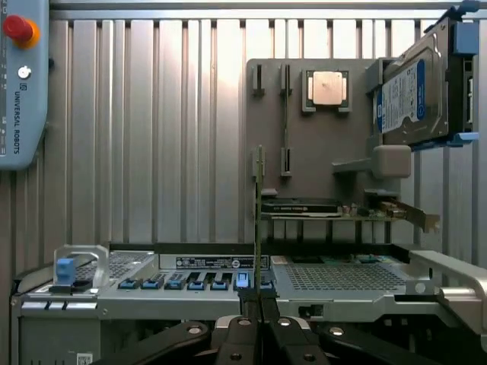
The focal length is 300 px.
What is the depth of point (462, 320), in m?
0.243
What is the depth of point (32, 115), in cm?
38.0
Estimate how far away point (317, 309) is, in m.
0.240
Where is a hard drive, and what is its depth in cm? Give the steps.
Location: (423, 103)
Endpoints: (424, 35), (424, 142)
Span in the image = 142 - 35 = 107 px
Actual span: about 10.3 cm
Depth = focal length * actual span / span in the image = 300 * 10.3 / 107 = 28.9 cm
